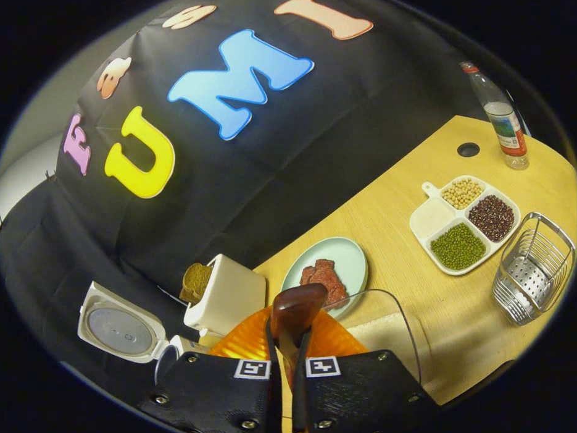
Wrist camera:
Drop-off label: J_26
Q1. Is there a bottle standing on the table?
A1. Yes, a clear bottle with a label is standing on the table.

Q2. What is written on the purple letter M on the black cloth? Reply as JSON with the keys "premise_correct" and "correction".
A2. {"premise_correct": false, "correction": "The letter M on the black cloth is blue, not purple, and no writing can be seen on it."}

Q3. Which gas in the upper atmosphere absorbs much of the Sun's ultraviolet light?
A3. Ozone absorbs much of the Sun's ultraviolet light.

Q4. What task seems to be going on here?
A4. The gripper seems to be handling a dark reddish-brown utensil at a table set with food, perhaps to scoop or serve some of it.

Q5. Could you estimate how far the divided tray near (426, 220) is from the camera? Measure in centimeters.
A5. about 28.1 centimetres

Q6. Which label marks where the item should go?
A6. The label is J_26.

